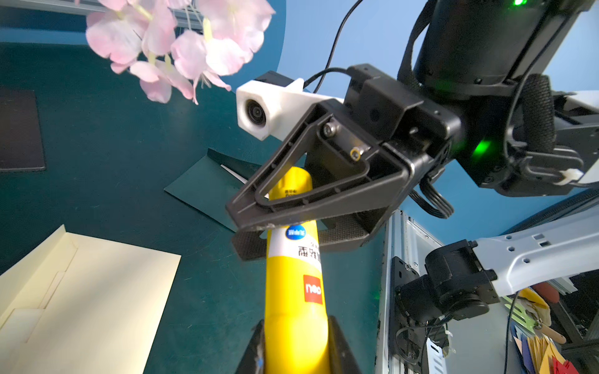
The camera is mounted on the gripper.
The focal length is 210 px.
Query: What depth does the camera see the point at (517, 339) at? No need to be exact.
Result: About 0.48 metres
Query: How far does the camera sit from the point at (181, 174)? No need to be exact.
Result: About 0.32 metres
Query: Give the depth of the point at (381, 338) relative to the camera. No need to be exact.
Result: About 0.32 metres
